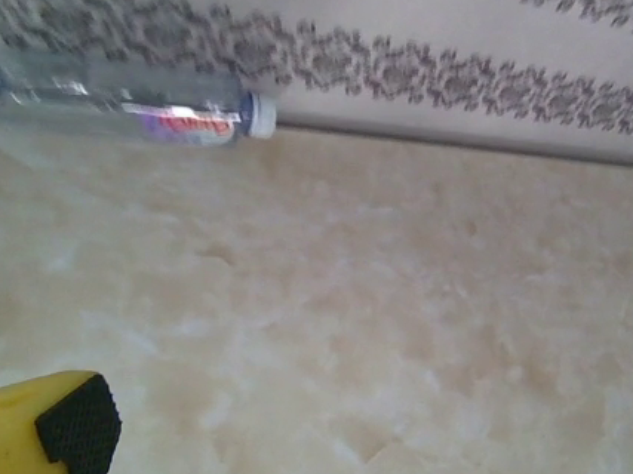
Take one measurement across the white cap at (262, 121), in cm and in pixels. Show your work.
Actual size ≈ 3.0 cm
Opposite edges: (260, 136), (266, 97)
Apparent size = √((266 − 260)² + (136 − 97)²) = 39 px
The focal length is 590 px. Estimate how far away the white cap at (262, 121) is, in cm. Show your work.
Depth = focal length × actual size / apparent size = 590 × 3.0 / 39 = 45.4 cm
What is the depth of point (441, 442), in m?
0.422
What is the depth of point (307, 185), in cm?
47.2
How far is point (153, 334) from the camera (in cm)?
37.0
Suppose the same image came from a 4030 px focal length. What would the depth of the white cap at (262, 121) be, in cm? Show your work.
Depth = focal length × actual size / apparent size = 4030 × 3.0 / 39 = 310.0 cm
